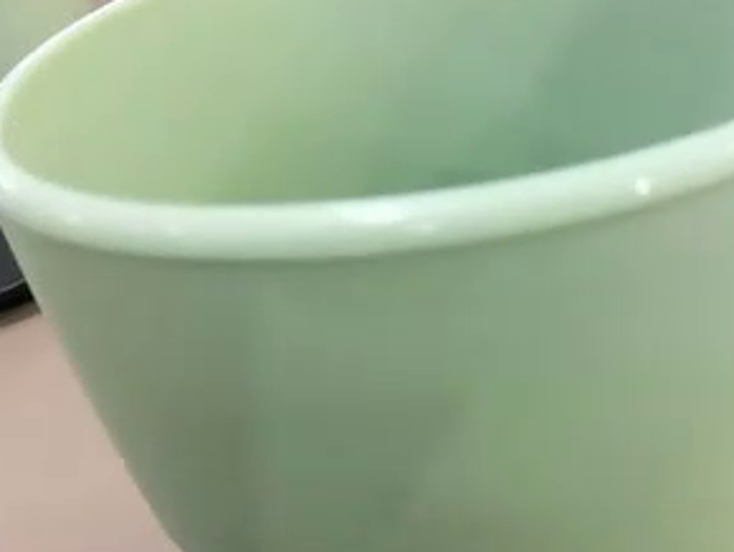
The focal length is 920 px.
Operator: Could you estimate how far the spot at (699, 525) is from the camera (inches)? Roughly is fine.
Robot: Roughly 3 in from the viewpoint.
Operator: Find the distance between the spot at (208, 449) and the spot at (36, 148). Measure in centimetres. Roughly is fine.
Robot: Just about 3 cm.
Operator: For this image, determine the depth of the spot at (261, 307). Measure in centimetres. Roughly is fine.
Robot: 5 cm or so.
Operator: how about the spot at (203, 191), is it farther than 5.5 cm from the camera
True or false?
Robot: True.
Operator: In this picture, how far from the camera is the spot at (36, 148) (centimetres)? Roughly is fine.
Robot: Depth: 8 cm.
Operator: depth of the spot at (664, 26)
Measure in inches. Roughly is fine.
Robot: It's about 4 in away.
